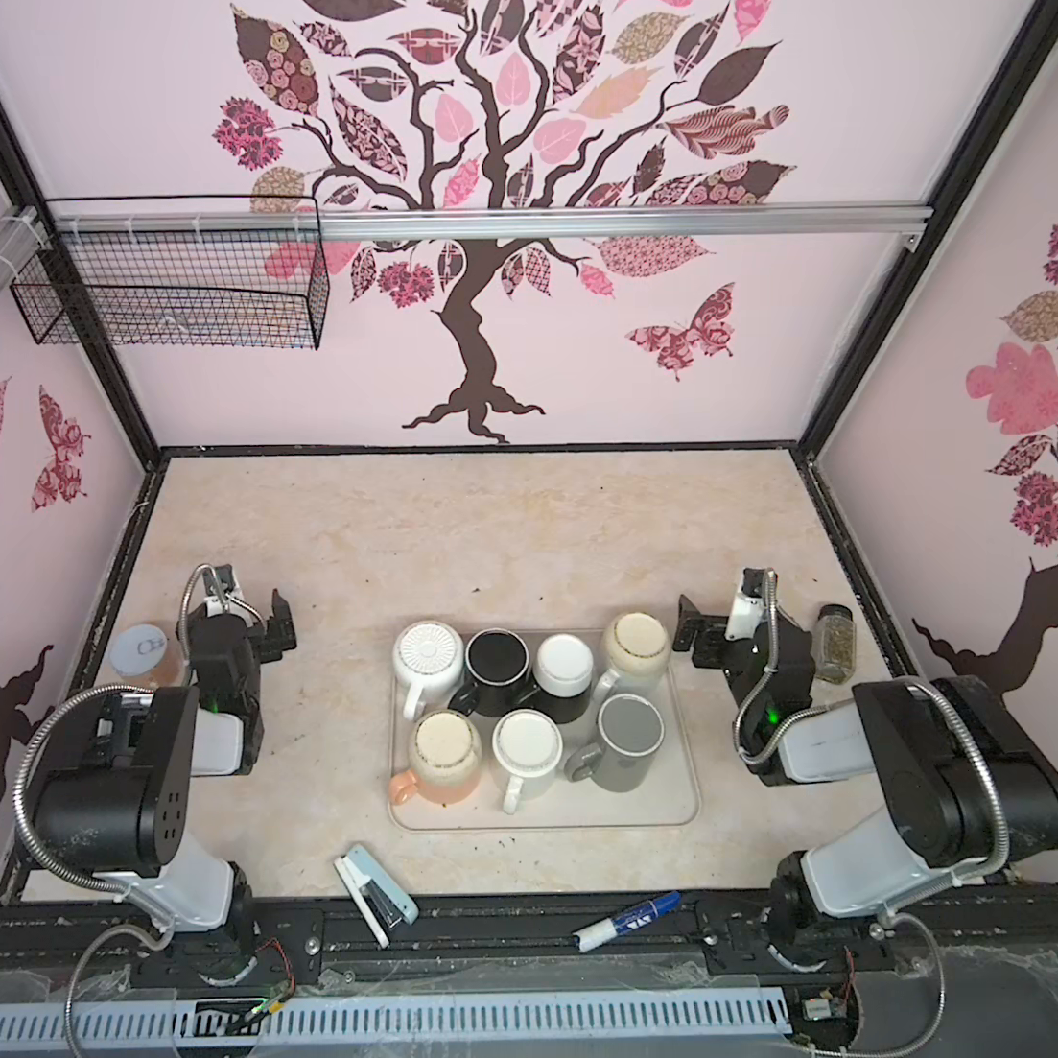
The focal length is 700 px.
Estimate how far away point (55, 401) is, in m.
0.989
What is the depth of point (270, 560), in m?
1.087
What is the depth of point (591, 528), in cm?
112.7
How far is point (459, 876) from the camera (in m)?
0.799
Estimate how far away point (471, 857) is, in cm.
81.7
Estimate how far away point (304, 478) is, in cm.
119.9
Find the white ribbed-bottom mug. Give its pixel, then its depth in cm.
(429, 657), 87.9 cm
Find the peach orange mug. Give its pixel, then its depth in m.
(446, 745), 0.801 m
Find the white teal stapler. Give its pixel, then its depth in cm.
(385, 905), 76.2 cm
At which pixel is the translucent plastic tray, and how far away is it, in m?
(668, 795), 0.855 m
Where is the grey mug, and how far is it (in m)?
(631, 729), 0.792 m
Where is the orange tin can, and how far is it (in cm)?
(150, 654), 91.8 cm
